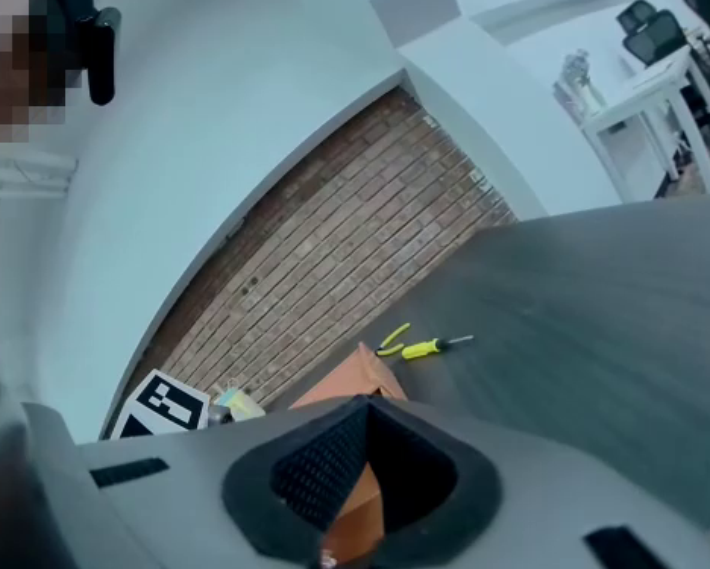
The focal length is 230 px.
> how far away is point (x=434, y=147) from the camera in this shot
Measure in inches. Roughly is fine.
about 34 in
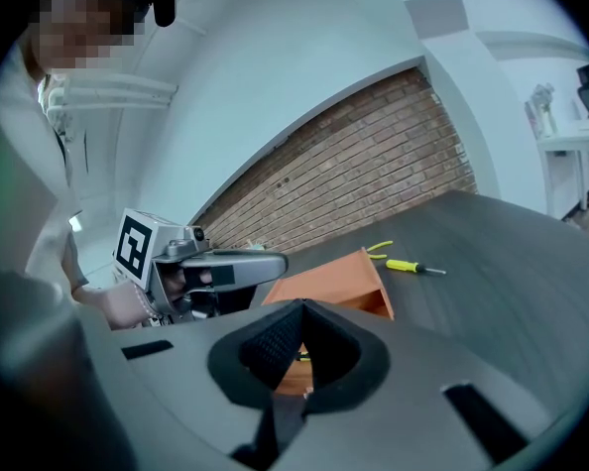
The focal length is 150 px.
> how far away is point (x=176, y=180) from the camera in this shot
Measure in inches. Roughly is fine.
about 53 in
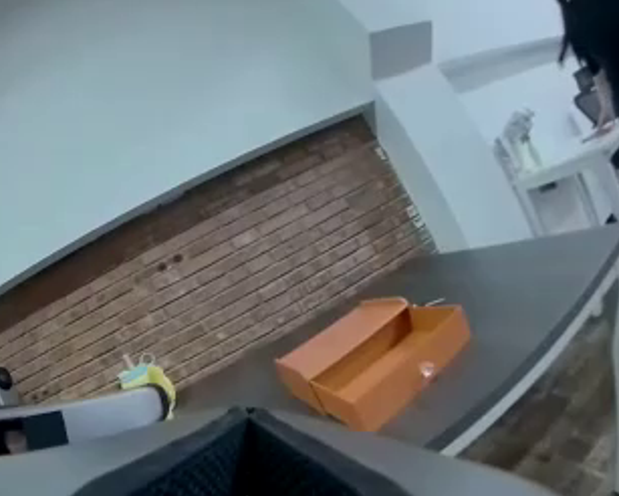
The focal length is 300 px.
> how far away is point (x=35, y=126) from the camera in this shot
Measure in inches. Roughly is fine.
about 36 in
